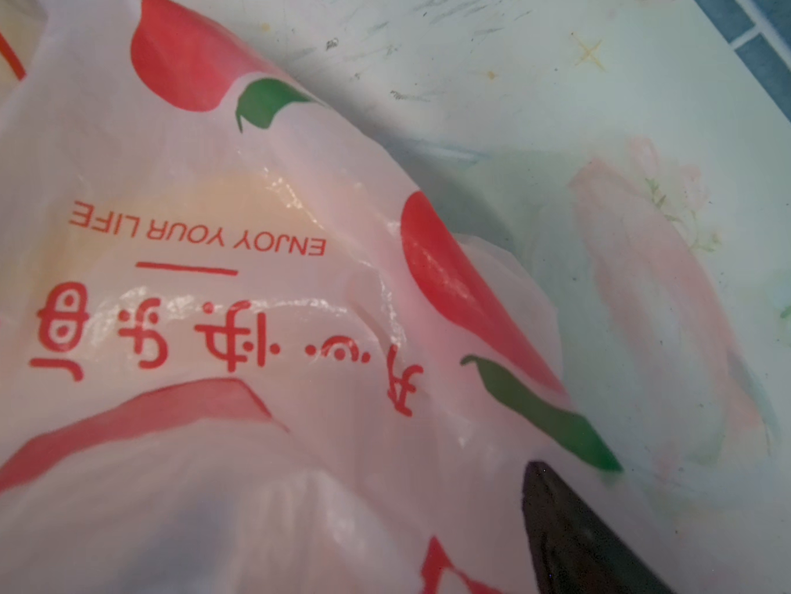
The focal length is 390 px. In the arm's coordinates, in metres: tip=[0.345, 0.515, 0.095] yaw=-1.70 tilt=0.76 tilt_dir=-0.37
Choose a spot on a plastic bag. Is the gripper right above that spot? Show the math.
Plastic bag: at (172, 362)
Where the gripper would land: (328, 439)
Error right in the image ≈ -0.061 m
Error up in the image ≈ 0.028 m
Image right, in the arm's axes = (cos(yaw), sin(yaw)) = (cos(-1.70), sin(-1.70)) = (-0.129, -0.992)
Image up, in the arm's axes = (-sin(yaw), cos(yaw)) = (0.992, -0.129)
Move = error right × image right + error up × image up = -0.061 × (-0.129, -0.992) + 0.028 × (0.992, -0.129) = (0.036, 0.057) m
Target = tip + move = (0.345, 0.515) + (0.036, 0.057) = (0.381, 0.572) m
Length of the move = √(0.036² + 0.057²) = 0.067 m
Lined up (within 0.02 m)? 0.067 ≥ 0.02, so no
